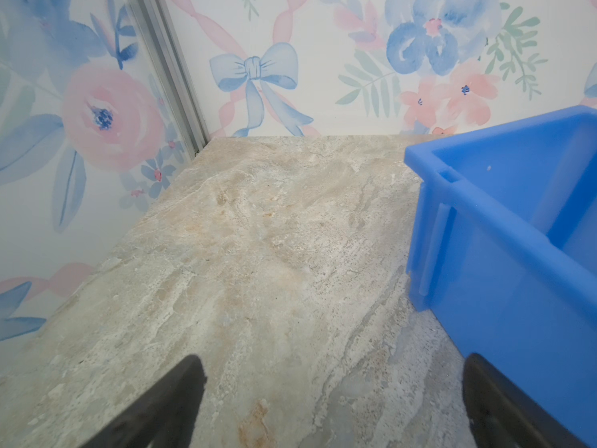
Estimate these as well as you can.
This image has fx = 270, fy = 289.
The gap from the gripper tips to the blue bin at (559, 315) is around 8.9 cm.
